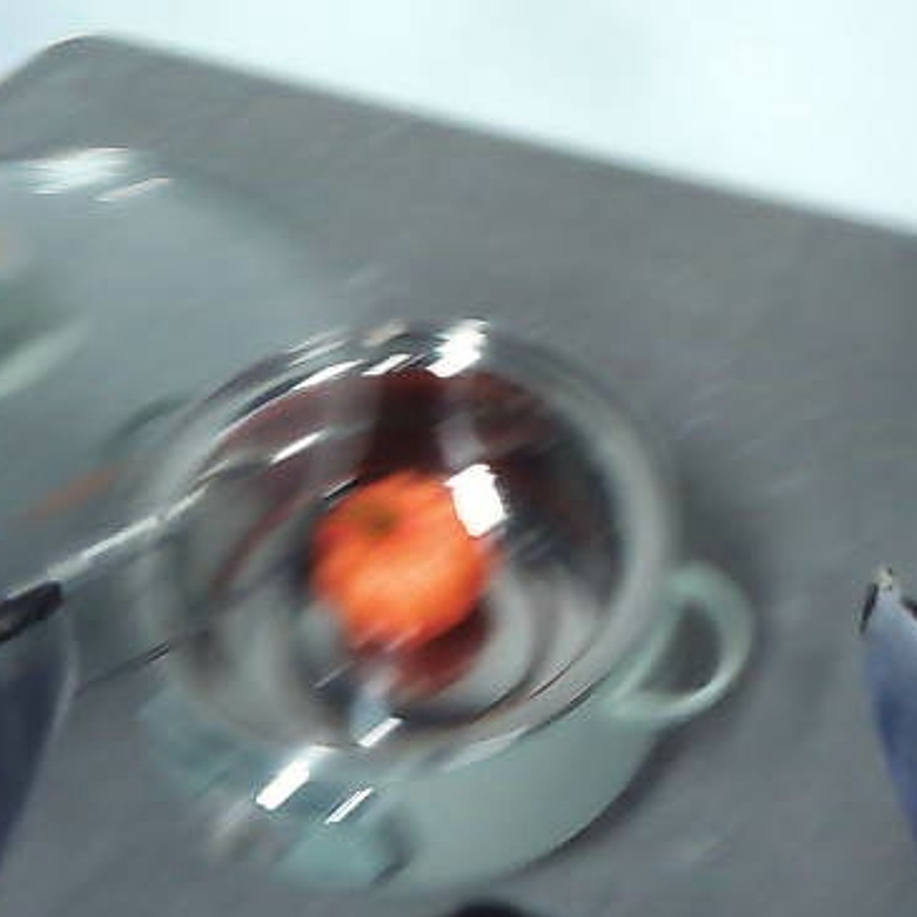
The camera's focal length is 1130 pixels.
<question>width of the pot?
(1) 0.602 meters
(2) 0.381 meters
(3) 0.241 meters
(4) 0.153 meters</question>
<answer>(3)</answer>
